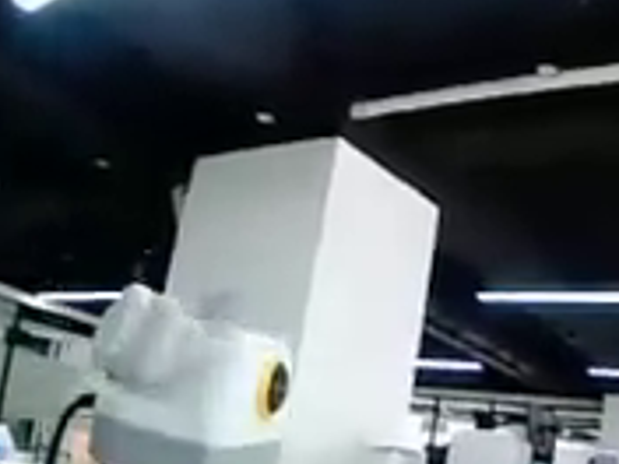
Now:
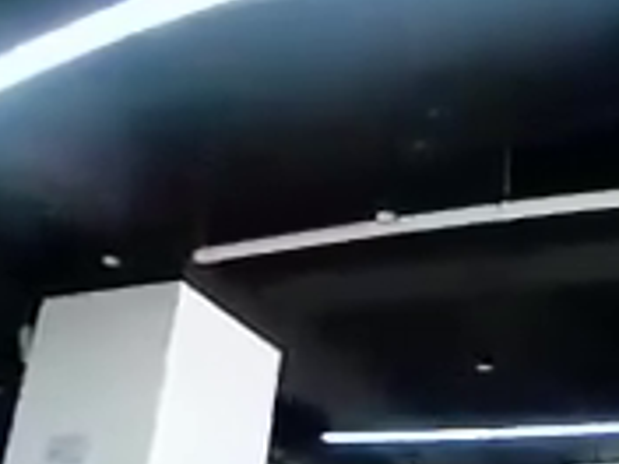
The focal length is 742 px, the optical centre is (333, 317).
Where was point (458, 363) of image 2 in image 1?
[614, 226]
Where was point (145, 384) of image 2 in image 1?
[301, 241]
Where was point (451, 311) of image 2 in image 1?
[610, 170]
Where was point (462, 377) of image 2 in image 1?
[617, 241]
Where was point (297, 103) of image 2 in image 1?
out of view
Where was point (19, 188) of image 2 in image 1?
[165, 50]
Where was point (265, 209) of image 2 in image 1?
[421, 63]
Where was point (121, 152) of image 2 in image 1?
[270, 10]
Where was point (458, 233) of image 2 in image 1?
out of view
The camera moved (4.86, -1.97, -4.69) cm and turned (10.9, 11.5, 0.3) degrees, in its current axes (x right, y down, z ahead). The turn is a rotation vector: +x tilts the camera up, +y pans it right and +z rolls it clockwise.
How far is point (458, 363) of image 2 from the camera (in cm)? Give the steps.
In image 1: (614, 226)
Lens distortion: too large to triangulate
Depth ~ 475.7 cm
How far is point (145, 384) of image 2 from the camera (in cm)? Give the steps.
In image 1: (301, 241)
Lens distortion: small
With the camera's turn undone = (301, 241) rotated by (-10.9, -11.5, -0.3) degrees = (148, 383)
Parallax in x = 148 - 145 = 3 px, too small to triangulate
Depth ~ 361.0 cm
